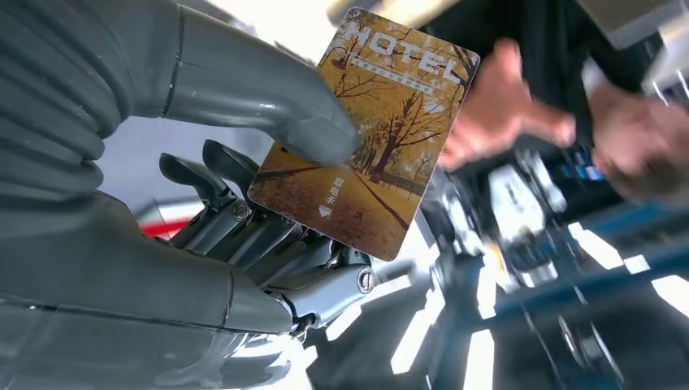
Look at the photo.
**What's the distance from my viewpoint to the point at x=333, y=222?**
Around 4.9 inches

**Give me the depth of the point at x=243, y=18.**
Around 17.3 inches

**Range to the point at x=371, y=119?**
Around 5.1 inches

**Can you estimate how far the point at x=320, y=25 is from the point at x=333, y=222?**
Around 19.0 inches

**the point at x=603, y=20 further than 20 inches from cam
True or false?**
False

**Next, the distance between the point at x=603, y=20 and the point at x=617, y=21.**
Around 0.4 inches

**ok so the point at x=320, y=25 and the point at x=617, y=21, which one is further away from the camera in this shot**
The point at x=320, y=25

